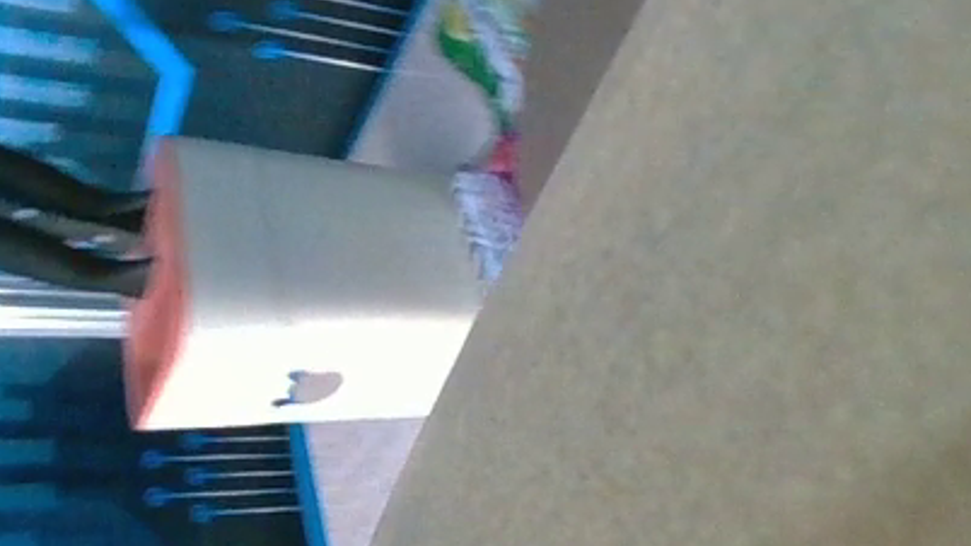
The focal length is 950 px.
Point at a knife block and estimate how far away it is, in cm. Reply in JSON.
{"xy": [310, 286], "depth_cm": 47.9}
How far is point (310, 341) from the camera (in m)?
0.483
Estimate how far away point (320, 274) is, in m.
0.485
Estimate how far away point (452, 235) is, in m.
0.539
